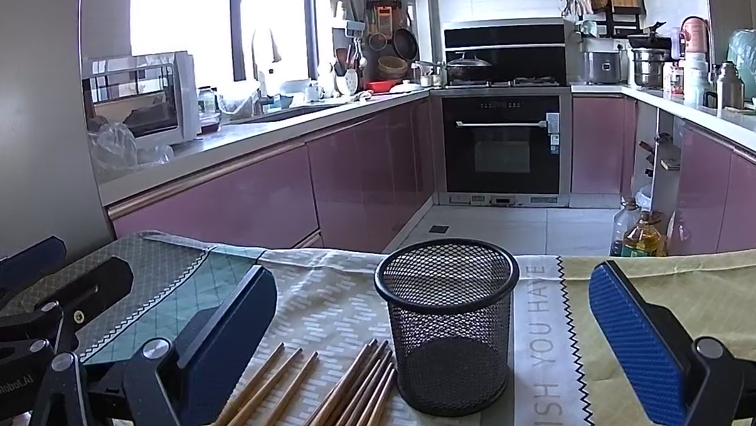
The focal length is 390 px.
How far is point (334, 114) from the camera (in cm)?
138.6
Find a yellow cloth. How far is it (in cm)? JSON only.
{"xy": [740, 312], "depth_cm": 24.8}
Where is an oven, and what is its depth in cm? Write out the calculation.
Pixel: (506, 142)
Edges: (441, 146), (570, 146)
Size in the image = 570 − 441 = 129 px
Real size ≈ 83.0 cm
Depth = focal length × real size / size in the image = 390 × 83.0 / 129 = 250.9 cm
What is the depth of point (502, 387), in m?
0.235
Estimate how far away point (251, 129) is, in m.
1.127
